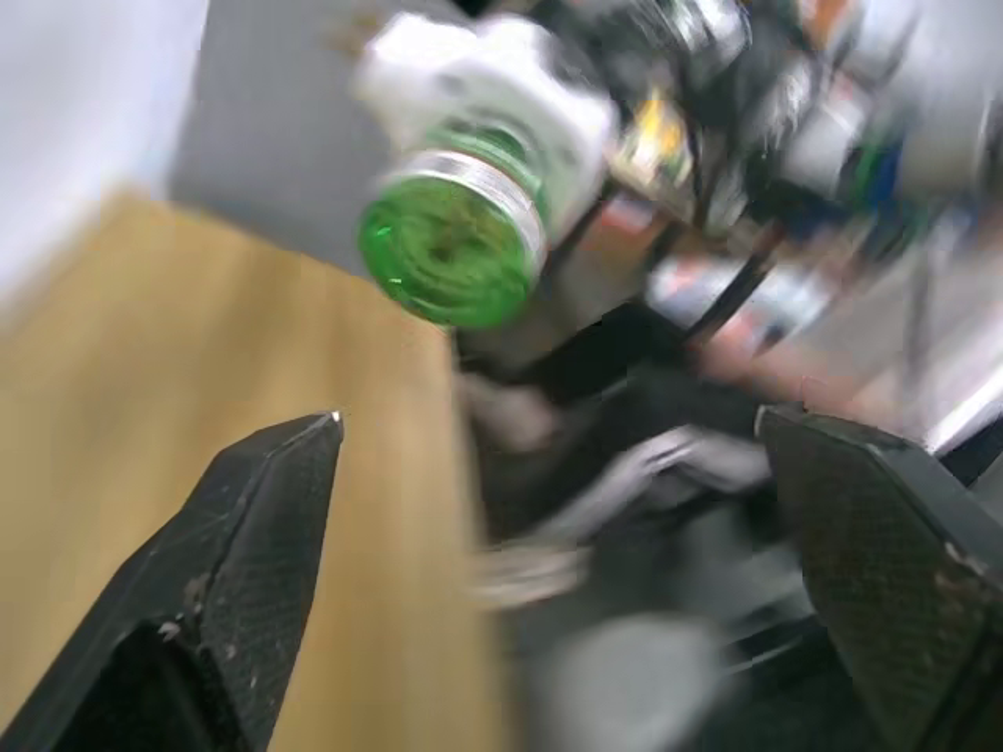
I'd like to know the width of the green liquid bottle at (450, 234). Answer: 4.2 cm
